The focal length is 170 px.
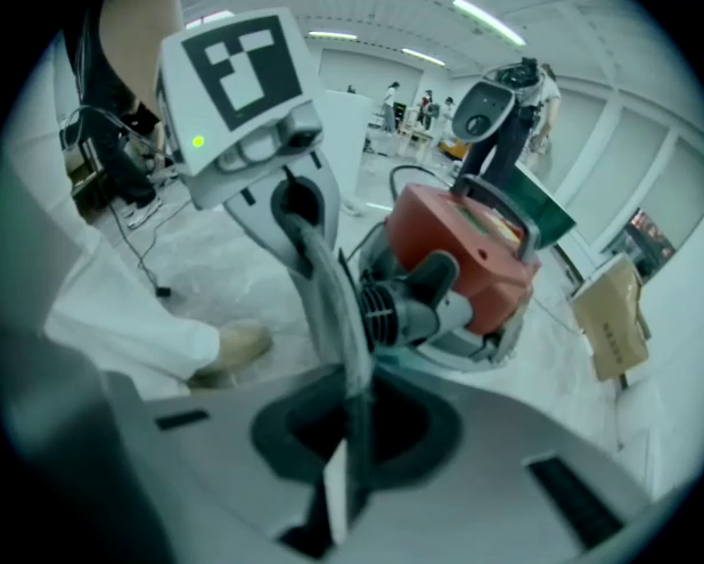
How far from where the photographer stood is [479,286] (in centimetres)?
12.4

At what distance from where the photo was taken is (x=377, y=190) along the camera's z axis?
1.184m

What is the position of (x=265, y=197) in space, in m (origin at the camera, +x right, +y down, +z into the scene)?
(-0.062, -0.060, 0.109)

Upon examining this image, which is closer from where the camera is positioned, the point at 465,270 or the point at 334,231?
the point at 465,270

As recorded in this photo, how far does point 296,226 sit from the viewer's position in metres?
0.145

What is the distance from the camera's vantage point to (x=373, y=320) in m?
0.130

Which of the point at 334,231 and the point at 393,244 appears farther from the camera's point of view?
the point at 393,244

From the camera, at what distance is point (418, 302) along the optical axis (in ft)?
0.434

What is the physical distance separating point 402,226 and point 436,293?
0.090m

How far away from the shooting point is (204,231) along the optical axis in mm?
688

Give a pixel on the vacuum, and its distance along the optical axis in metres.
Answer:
[471, 256], 0.117 metres

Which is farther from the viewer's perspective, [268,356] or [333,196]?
[268,356]

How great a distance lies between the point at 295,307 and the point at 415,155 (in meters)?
3.019

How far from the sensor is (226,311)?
0.489 meters

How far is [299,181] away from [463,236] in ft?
0.476

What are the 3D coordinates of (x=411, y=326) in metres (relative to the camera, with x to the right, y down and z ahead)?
(0.047, 0.035, 0.127)

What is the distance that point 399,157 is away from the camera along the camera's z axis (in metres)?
2.061

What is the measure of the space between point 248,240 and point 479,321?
2.717 feet
